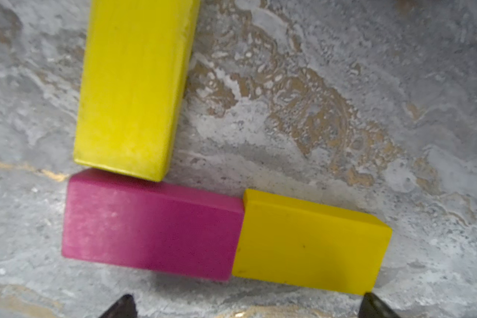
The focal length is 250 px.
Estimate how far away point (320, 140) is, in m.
0.106
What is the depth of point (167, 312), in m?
0.114
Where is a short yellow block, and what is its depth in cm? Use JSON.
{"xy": [310, 242], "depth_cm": 9.9}
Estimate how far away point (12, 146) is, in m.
0.093
